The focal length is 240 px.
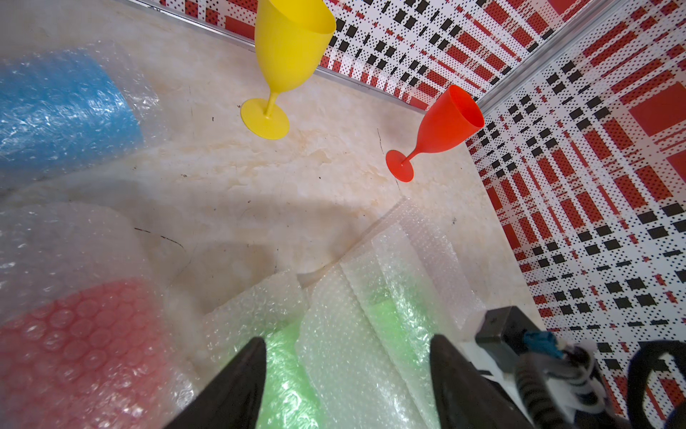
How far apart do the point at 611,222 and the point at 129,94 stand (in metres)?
0.846

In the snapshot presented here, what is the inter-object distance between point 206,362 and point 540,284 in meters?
0.759

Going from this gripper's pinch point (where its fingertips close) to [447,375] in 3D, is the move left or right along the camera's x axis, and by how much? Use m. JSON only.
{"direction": "right", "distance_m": 0.033}

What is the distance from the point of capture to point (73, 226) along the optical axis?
161 millimetres

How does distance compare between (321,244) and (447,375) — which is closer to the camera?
(447,375)

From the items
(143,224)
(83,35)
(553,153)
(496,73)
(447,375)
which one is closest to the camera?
(447,375)

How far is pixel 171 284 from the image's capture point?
0.791 ft

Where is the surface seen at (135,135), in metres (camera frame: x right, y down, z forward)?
(-0.206, -0.070, 0.233)

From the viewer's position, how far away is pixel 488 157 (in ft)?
2.474

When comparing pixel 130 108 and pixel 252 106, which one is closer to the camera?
pixel 130 108

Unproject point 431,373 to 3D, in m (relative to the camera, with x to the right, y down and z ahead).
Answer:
(0.033, 0.059, 0.093)

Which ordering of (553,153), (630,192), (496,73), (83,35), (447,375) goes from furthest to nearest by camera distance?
1. (496,73)
2. (553,153)
3. (630,192)
4. (83,35)
5. (447,375)

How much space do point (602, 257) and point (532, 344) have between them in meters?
0.571

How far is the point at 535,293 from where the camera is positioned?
2.101 feet

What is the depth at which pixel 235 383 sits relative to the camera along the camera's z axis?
7.1 cm

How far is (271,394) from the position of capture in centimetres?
18.3

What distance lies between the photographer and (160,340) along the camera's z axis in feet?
0.577

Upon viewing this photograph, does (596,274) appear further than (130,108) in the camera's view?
Yes

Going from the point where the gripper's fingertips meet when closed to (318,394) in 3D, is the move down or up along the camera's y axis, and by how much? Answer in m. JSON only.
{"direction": "down", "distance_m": 0.095}

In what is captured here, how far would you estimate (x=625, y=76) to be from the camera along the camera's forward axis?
1.692ft

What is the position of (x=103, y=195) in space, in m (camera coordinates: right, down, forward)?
(-0.246, -0.016, 0.242)

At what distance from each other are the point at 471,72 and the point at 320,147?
0.520m

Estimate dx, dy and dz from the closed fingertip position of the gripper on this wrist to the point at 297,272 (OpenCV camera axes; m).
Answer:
(-0.064, 0.022, 0.216)

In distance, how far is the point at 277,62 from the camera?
0.907 feet

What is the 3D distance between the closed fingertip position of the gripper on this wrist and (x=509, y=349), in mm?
137

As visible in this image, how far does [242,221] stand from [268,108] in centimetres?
17.6

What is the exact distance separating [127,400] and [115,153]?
205 mm
